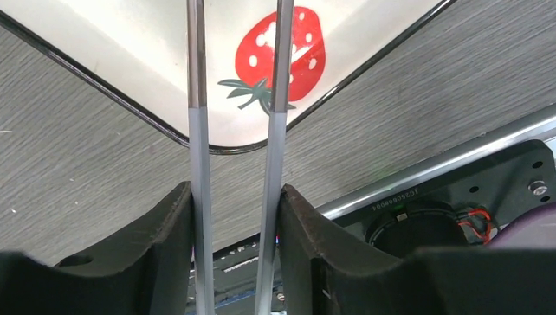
Could you figure out which of the spot at pixel (x=481, y=168) and the spot at pixel (x=203, y=258) is farther away? the spot at pixel (x=481, y=168)
Looking at this photo, is the spot at pixel (x=203, y=141) farther from the camera than the spot at pixel (x=293, y=155)? no
Let me know whether the spot at pixel (x=223, y=221) is farther from the camera than 62cm. no
Length of the straight line joining the spot at pixel (x=293, y=155) and the spot at pixel (x=543, y=179)? 17.2cm
Work out how far the spot at pixel (x=543, y=179) is from the camera's viewpoint. 27.1cm
Please report the distance between the lens and the spot at pixel (x=169, y=63). 19.1cm
